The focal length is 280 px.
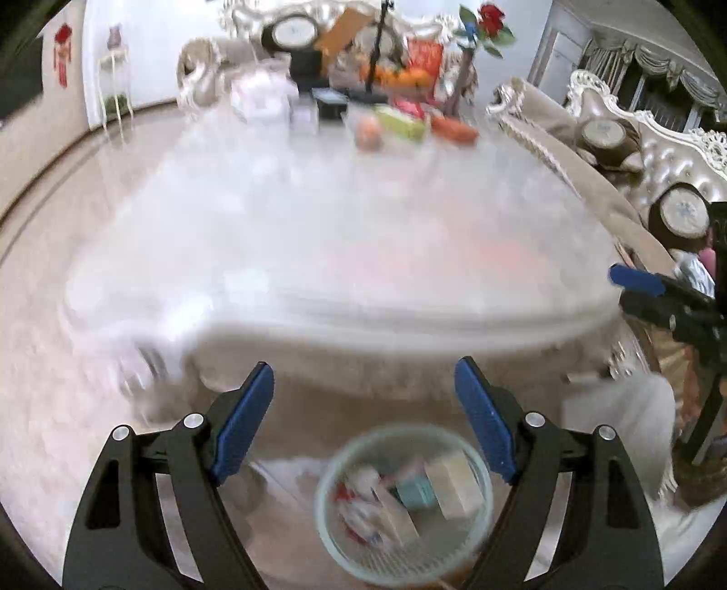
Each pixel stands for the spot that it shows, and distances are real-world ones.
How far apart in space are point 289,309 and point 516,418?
0.419ft

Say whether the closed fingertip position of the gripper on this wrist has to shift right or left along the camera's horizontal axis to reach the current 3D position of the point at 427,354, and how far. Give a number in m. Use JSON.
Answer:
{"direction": "right", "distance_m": 0.040}

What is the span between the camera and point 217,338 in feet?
0.472

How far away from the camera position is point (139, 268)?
0.495 ft

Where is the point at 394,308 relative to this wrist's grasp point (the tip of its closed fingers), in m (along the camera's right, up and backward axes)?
(0.019, 0.027, -0.039)

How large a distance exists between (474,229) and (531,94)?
155.0 centimetres

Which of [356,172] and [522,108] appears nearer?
[356,172]

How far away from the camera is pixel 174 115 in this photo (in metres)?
1.831

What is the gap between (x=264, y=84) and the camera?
32.0 centimetres

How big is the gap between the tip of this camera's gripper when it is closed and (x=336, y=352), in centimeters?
3.4

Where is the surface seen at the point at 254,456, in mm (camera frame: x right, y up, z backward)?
(-228, -336, -482)

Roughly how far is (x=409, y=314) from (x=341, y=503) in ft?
1.204

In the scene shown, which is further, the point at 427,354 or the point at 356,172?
the point at 356,172

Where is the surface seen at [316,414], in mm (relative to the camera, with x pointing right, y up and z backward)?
(-103, -260, -569)

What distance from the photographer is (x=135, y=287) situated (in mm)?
141

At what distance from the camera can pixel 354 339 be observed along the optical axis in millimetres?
161

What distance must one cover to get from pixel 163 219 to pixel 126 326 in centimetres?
10.2

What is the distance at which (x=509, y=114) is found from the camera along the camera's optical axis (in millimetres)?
1118

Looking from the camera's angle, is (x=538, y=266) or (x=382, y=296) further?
(x=538, y=266)

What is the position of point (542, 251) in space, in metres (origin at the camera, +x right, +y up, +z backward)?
(0.189, 0.046, -0.250)

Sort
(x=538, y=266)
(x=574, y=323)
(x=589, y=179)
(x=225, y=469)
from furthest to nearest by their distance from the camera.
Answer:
(x=589, y=179) > (x=538, y=266) > (x=574, y=323) > (x=225, y=469)

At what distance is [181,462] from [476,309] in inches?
7.22

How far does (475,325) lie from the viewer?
17.5cm

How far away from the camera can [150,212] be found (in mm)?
189

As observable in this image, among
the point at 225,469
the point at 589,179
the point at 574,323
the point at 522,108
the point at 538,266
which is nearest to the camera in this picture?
the point at 225,469

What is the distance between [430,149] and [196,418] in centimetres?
42.6

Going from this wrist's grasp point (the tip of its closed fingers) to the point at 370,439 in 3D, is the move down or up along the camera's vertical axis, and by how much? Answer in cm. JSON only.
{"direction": "down", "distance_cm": 16.0}
